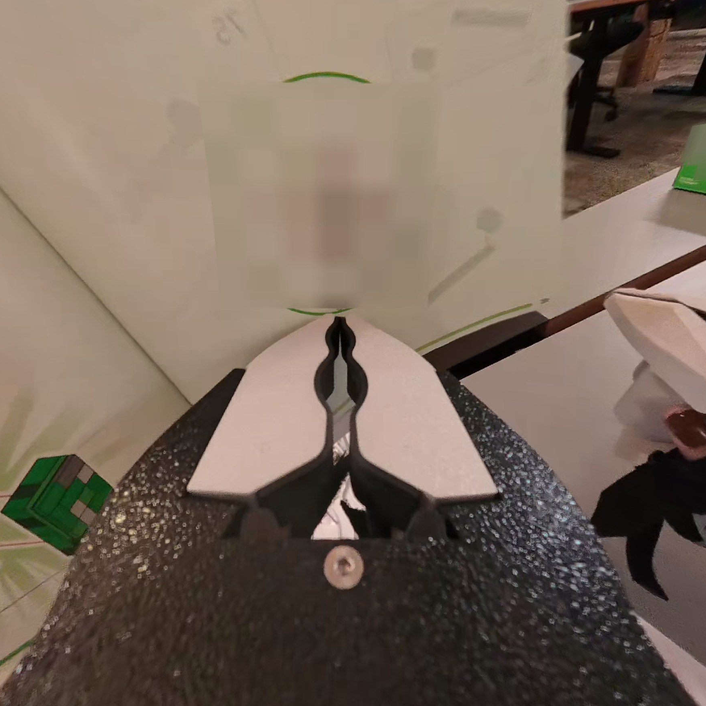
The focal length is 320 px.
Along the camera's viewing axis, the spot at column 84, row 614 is 4.7 cm out.
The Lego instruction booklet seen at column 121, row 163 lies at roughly 9.0 cm from the camera.
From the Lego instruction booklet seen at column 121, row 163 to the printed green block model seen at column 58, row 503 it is 11.5 cm.
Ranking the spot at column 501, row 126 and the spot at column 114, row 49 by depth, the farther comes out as the spot at column 501, row 126.
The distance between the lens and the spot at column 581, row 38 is 206.5 cm.
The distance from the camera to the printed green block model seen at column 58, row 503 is 11.1 cm.
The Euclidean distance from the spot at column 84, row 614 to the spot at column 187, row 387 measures 8.5 cm.
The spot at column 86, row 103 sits 8.3 cm from the camera.
